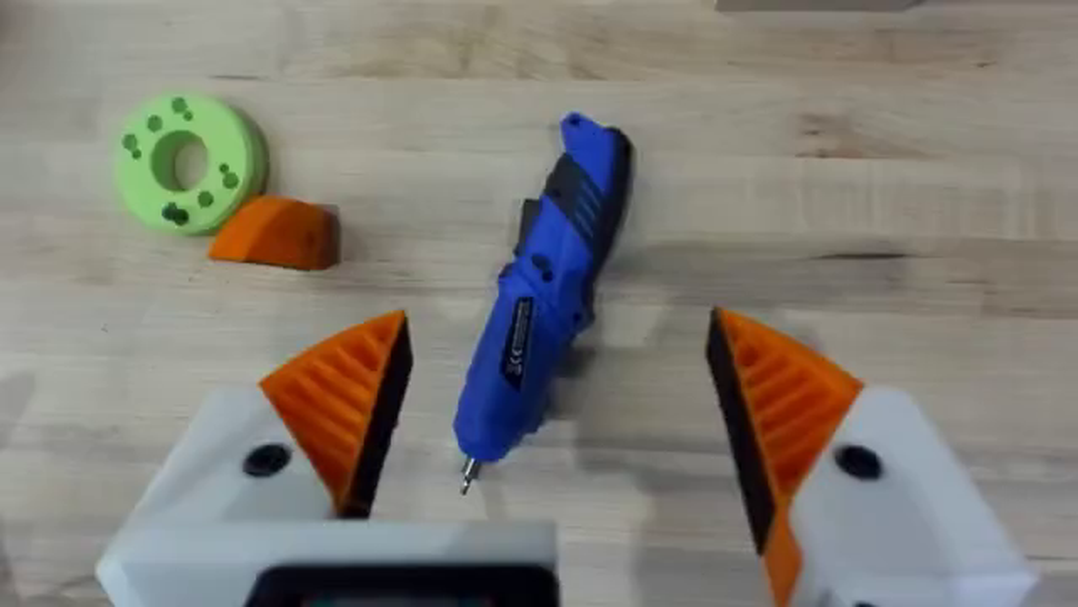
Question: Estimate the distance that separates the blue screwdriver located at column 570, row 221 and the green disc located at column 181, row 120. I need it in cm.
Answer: The segment joining the blue screwdriver located at column 570, row 221 and the green disc located at column 181, row 120 has a length of 24.7 centimetres.

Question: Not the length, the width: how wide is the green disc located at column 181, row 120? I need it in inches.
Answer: The width of the green disc located at column 181, row 120 is 3.5 inches.

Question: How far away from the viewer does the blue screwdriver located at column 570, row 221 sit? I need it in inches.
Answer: Relative to the camera, the blue screwdriver located at column 570, row 221 sits at a depth of 13.4 inches.

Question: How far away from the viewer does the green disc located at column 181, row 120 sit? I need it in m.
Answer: The depth of the green disc located at column 181, row 120 is 0.375 metres.

